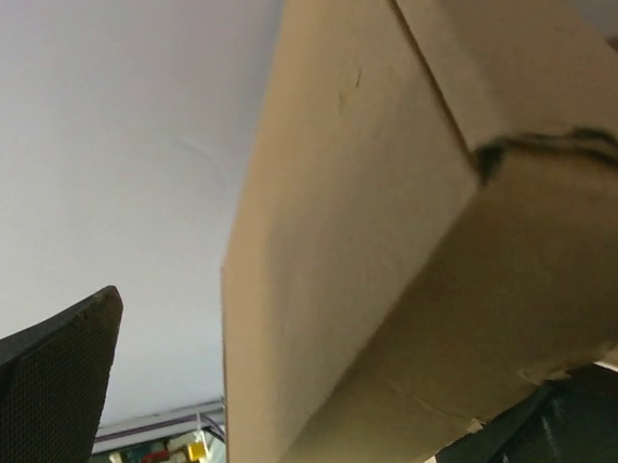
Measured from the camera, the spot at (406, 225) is 0.07 m away.
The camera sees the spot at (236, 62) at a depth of 0.25 m.
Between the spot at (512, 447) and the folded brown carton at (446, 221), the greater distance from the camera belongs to the spot at (512, 447).
